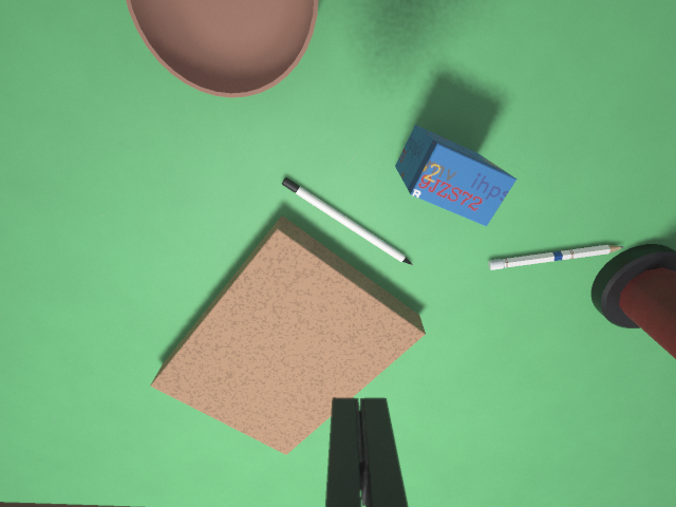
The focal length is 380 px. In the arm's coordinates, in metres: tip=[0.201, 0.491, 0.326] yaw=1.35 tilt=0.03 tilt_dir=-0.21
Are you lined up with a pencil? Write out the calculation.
Pencil: pixel (551, 257)
Where the gripper would land: (345, 210)
Error right in the image ≈ 0.200 m
Error up in the image ≈ -0.042 m
Image right, in the arm's axes = (cos(yaw), sin(yaw)) = (cos(1.35), sin(1.35)) = (0.219, 0.976)
Image up, in the arm's axes = (-sin(yaw), cos(yaw)) = (-0.976, 0.219)
Move = error right · image right + error up · image up = 0.200 · (0.219, 0.976) + (-0.042) · (-0.976, 0.219) = (0.085, 0.186) m
New position = tip + move = (0.201, 0.491) + (0.085, 0.186) = (0.286, 0.677) m
Distance to move = √(0.085² + 0.186²) = 0.205 m
Lined up (within 0.02 m)? 0.205 ≥ 0.02, so no
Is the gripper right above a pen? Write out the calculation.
Pen: pixel (344, 220)
Where the gripper would land: (345, 210)
Error right in the image ≈ -0.002 m
Error up in the image ≈ -0.007 m
Image right, in the arm's axes = (cos(yaw), sin(yaw)) = (cos(1.35), sin(1.35)) = (0.219, 0.976)
Image up, in the arm's axes = (-sin(yaw), cos(yaw)) = (-0.976, 0.219)
Move = error right · image right + error up · image up = -0.002 · (0.219, 0.976) + (-0.007) · (-0.976, 0.219) = (0.006, -0.003) m
New position = tip + move = (0.201, 0.491) + (0.006, -0.003) = (0.207, 0.488) m
Distance to move = √(0.006² + (-0.003)²) = 0.007 m
Lined up (within 0.02 m)? 0.007 < 0.02, so yes
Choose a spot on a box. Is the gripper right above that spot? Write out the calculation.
Box: pixel (452, 176)
Where the gripper would land: (345, 210)
Error right in the image ≈ 0.070 m
Error up in the image ≈ 0.056 m
Image right, in the arm's axes = (cos(yaw), sin(yaw)) = (cos(1.35), sin(1.35)) = (0.219, 0.976)
Image up, in the arm's axes = (-sin(yaw), cos(yaw)) = (-0.976, 0.219)
Move = error right · image right + error up · image up = 0.070 · (0.219, 0.976) + 0.056 · (-0.976, 0.219) = (-0.039, 0.081) m
New position = tip + move = (0.201, 0.491) + (-0.039, 0.081) = (0.162, 0.572) m
Distance to move = √((-0.039)² + 0.081²) = 0.090 m
Lined up (within 0.02 m)? 0.090 ≥ 0.02, so no
